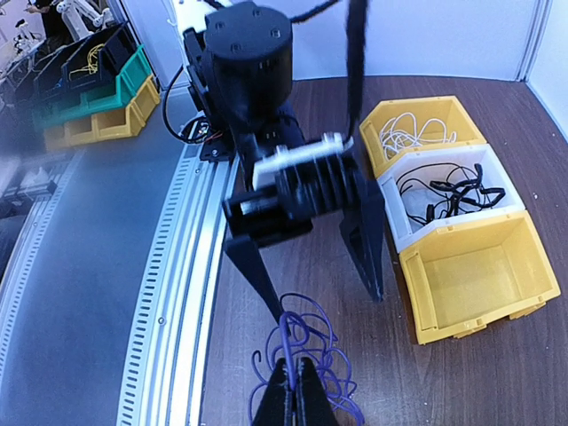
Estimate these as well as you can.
The real-world distance between the surface at (240, 210) and the surface at (97, 255) is approximately 16.6 inches.
Measured from the camera, the surface at (504, 355) is 11.2 inches away.
The distance between the lens and the surface at (149, 95) is 25.9 inches.
Between the surface at (159, 248) and the surface at (504, 355), the distance is 20.8 inches.
The camera is separated from the surface at (159, 248) by 18.0 inches.
The camera sees the surface at (240, 210) at a depth of 7.8 inches.
The surface at (97, 255) lies at roughly 18.4 inches from the camera.
In camera coordinates, the surface at (85, 80) has a depth of 19.9 inches.
